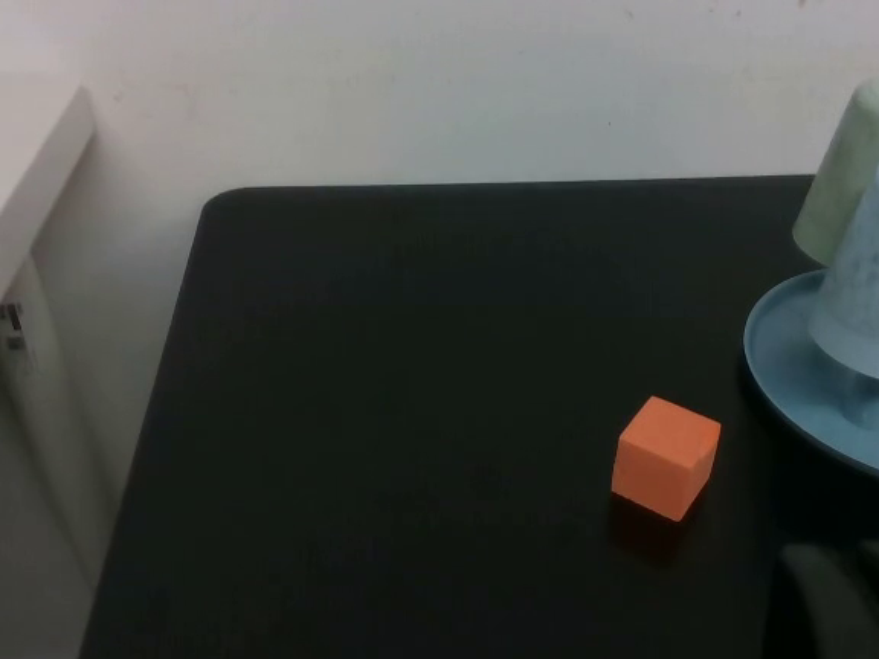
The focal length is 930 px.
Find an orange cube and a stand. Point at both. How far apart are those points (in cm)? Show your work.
Orange cube: pixel (669, 458), depth ≈ 42.4 cm
Stand: pixel (792, 397), depth ≈ 50.3 cm
Difference across the image ≈ 8.6 cm
Depth difference = 50.3 - 42.4 = 7.9 cm
Total distance = sqrt(difference across the image^2 + depth difference^2) = sqrt(8.6^2 + 7.9^2) = 11.7 cm
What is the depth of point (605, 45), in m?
0.646
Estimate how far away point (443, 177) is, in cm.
70.0
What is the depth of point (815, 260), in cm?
57.6
